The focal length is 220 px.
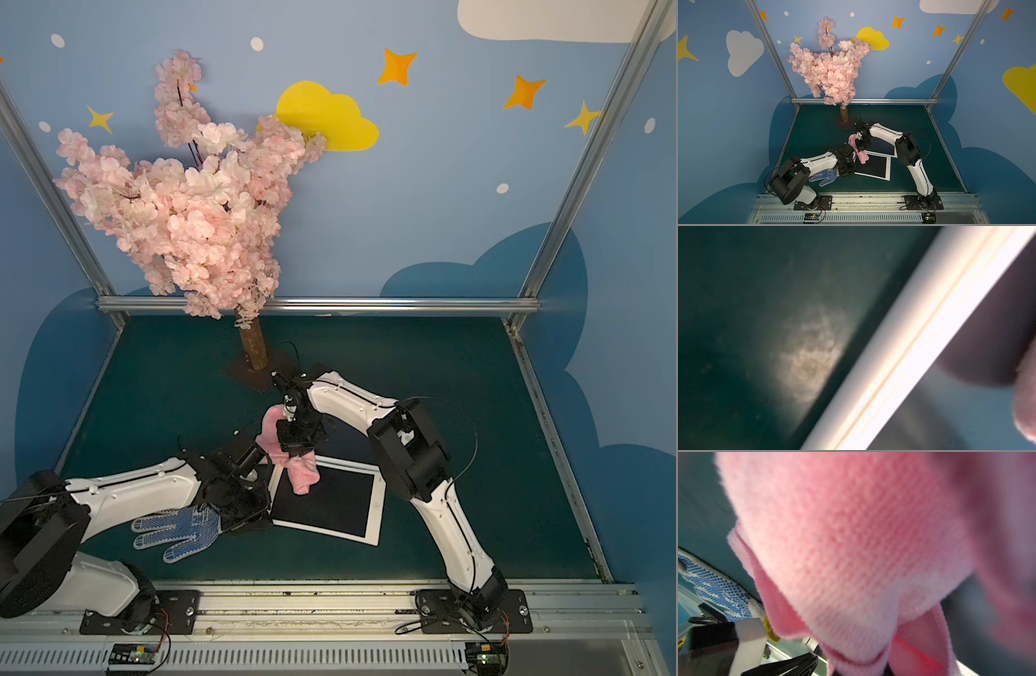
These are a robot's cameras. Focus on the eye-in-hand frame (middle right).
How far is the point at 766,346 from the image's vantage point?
1.73 inches

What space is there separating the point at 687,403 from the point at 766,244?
0.04 meters

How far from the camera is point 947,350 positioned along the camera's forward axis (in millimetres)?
66

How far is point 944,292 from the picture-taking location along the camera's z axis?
5.4 centimetres

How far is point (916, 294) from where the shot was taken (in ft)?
0.17

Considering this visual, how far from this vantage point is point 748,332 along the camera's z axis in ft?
0.13

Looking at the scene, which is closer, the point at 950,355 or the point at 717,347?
the point at 717,347

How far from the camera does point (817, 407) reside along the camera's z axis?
0.06m

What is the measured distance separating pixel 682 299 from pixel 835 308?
27mm

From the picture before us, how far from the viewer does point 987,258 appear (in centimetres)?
5.4

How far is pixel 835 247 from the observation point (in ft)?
0.14

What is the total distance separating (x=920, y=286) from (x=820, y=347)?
0.98 inches

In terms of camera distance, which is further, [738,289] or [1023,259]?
[1023,259]

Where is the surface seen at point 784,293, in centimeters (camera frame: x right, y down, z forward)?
(-1.4, -0.8, 4.1)

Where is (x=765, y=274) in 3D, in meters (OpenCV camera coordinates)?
(-0.016, -0.010, 0.038)

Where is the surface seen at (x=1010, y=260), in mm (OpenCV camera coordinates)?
(33, -15, 57)

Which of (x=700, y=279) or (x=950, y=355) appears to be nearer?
(x=700, y=279)

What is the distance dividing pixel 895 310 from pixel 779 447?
48mm

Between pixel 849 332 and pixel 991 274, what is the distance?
0.111 ft

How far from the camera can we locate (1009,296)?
0.06 meters
